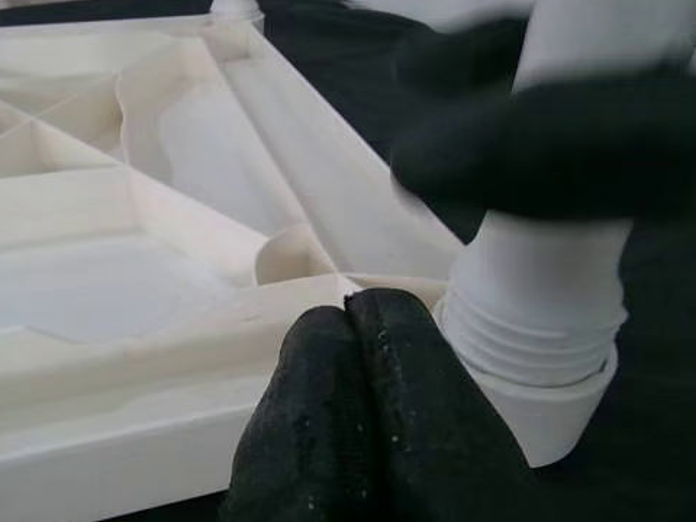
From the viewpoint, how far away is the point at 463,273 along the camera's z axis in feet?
0.539

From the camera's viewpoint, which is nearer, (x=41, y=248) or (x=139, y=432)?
(x=139, y=432)

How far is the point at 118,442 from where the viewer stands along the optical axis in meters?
0.145

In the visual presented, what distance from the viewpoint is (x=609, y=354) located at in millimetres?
174

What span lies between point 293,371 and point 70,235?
0.618 feet

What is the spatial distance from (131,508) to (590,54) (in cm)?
15.5

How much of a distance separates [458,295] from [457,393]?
0.335 ft

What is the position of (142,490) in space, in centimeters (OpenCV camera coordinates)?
(-5.5, 6.2, 15.5)

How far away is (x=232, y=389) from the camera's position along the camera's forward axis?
154 mm

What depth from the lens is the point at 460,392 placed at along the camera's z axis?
65mm

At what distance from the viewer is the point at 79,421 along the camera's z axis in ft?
0.477

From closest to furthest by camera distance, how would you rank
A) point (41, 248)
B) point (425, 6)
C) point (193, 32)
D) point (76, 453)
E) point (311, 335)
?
point (311, 335) < point (76, 453) < point (41, 248) < point (193, 32) < point (425, 6)

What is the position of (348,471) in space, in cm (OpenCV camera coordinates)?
(0.0, 2.2, 6.1)

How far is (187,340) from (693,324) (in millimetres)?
203

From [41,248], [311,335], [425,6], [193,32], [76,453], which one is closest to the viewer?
[311,335]

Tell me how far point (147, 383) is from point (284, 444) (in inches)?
4.11

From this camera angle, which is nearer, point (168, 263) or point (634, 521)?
point (634, 521)

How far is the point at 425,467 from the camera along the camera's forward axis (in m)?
0.060

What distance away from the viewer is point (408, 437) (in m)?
0.063

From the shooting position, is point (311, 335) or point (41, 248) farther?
point (41, 248)

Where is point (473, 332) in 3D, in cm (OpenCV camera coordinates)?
(3.4, 2.0, 16.2)

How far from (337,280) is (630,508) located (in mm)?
106

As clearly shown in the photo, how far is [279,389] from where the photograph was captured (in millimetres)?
70
